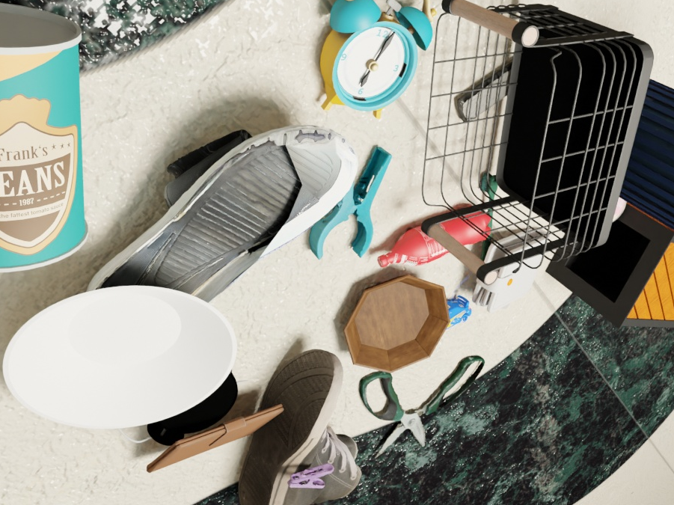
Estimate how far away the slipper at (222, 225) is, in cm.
58.5
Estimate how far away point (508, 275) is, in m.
0.855
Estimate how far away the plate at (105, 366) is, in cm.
57.6
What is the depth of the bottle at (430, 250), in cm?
76.6
